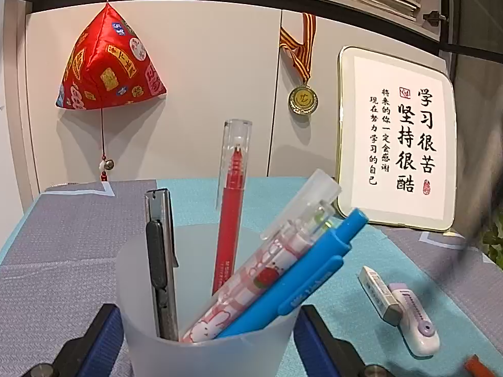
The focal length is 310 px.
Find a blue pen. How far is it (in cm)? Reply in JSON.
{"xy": [292, 285], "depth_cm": 9.5}
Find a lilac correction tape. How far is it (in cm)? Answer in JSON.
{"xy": [414, 318], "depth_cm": 19.7}
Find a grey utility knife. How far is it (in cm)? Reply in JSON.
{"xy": [160, 265], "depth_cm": 11.6}
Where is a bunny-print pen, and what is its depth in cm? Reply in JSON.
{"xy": [261, 265], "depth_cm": 10.1}
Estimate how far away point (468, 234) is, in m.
0.688
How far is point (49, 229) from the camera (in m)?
0.310
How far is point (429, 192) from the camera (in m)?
0.345
